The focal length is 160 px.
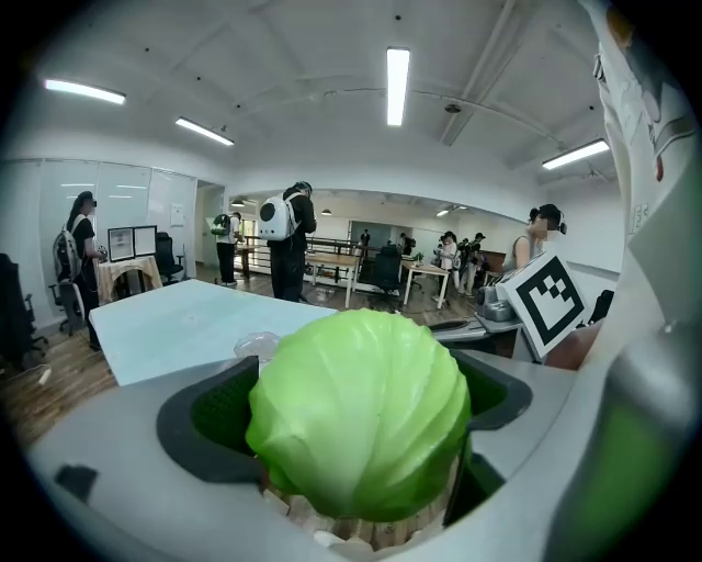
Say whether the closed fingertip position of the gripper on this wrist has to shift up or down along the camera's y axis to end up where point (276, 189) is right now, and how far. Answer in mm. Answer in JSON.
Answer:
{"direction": "up", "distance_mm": 2089}

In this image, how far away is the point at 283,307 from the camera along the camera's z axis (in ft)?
2.675

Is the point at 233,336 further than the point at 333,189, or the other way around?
the point at 333,189

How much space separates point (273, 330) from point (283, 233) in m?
1.102

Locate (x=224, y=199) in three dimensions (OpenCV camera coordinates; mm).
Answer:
(-3259, -2026, 3339)

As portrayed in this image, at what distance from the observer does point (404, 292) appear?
12.225 feet

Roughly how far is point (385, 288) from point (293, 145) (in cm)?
367.2

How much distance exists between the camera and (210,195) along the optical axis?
329.0cm

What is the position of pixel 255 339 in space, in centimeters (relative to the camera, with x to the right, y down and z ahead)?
(-33.0, 20.7, 49.4)

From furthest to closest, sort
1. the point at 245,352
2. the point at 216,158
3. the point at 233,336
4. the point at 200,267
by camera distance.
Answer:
the point at 200,267 > the point at 216,158 > the point at 233,336 > the point at 245,352

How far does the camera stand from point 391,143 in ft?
8.965

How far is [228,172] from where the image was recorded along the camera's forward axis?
3.170m

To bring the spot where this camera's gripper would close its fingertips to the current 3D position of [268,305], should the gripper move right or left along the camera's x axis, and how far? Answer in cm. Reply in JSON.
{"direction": "left", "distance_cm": 45.3}

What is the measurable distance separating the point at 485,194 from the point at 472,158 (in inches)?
32.07

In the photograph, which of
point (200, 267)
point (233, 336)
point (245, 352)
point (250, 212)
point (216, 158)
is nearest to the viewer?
point (245, 352)

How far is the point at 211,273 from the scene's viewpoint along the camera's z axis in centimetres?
320.9

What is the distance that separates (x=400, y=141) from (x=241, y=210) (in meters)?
6.012

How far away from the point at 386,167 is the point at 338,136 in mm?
1234

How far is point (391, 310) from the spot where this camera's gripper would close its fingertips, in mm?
2793

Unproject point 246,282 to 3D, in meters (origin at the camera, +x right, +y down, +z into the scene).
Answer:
(-2.280, 0.083, 3.189)

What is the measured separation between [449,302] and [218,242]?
493.2cm

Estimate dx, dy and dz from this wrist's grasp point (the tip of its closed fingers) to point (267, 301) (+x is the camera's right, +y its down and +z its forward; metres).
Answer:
(-0.487, 0.073, 0.751)

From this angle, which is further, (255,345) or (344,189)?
(344,189)

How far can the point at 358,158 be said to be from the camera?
2916 millimetres

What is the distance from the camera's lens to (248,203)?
5.367 metres

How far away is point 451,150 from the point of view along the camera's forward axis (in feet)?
8.448
